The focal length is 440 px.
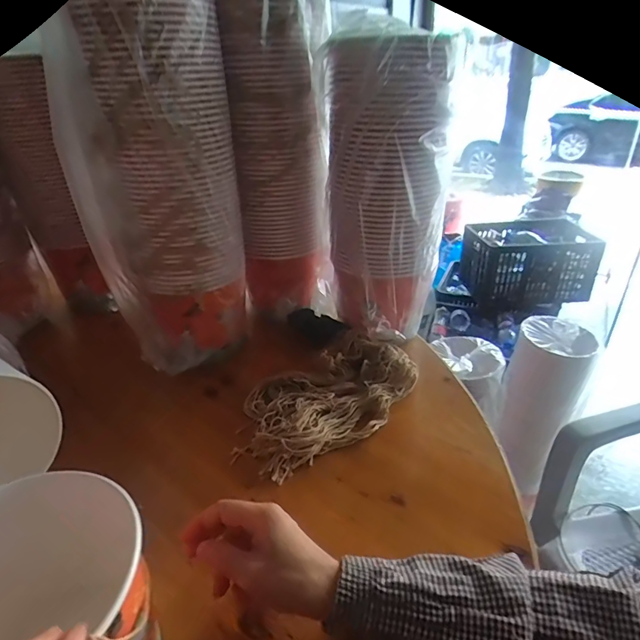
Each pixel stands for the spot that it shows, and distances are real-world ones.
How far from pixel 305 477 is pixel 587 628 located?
28.0cm

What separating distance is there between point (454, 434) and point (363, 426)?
11.1 centimetres

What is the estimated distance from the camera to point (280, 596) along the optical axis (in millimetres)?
315

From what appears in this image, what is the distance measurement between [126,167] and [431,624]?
0.540 meters

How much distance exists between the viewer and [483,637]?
0.968 ft

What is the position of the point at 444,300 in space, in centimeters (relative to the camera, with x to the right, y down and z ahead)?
(52.6, -8.1, 183.9)

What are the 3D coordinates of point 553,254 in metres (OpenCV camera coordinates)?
(0.879, -0.244, 1.641)

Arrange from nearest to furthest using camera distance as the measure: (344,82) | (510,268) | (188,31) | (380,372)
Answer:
(188,31), (344,82), (380,372), (510,268)

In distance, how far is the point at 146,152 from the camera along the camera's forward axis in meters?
0.504

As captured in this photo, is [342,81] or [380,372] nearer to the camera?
[342,81]

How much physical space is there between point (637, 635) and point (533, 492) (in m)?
1.010

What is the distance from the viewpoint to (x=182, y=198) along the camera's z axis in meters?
0.555

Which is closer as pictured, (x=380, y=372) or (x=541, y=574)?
(x=541, y=574)

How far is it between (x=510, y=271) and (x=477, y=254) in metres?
0.146

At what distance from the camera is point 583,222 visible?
247.5 centimetres

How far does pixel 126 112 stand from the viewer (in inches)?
19.29

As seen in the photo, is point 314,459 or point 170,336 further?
point 170,336

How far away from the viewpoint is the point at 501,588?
0.315 meters

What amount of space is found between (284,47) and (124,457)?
54.3 cm

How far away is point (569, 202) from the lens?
2.279m

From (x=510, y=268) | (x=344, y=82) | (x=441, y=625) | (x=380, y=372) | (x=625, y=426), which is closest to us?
(x=441, y=625)

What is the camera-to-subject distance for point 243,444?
21.07 inches

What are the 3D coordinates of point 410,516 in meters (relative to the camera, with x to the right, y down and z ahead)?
(0.093, 0.202, 0.447)
